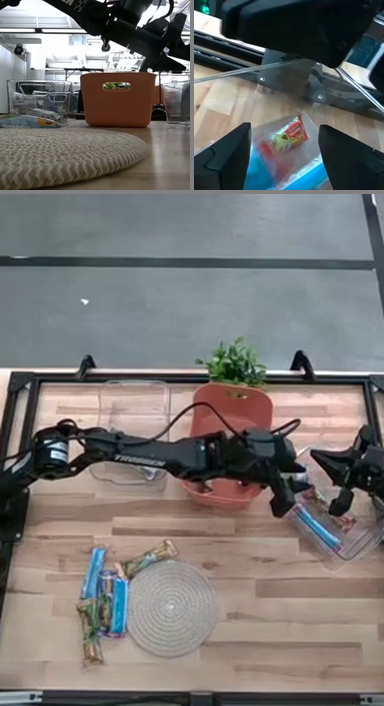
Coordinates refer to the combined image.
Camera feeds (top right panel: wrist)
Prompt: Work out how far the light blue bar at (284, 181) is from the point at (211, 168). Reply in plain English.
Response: roughly 0.185 m

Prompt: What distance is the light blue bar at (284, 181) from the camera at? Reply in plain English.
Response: The light blue bar at (284, 181) sits about 0.222 m away.

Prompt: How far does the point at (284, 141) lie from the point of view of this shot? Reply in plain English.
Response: About 0.248 m.

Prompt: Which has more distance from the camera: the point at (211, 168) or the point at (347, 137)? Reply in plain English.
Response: It's the point at (347, 137).

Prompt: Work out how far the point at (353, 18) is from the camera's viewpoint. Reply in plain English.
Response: 0.108 m from the camera.

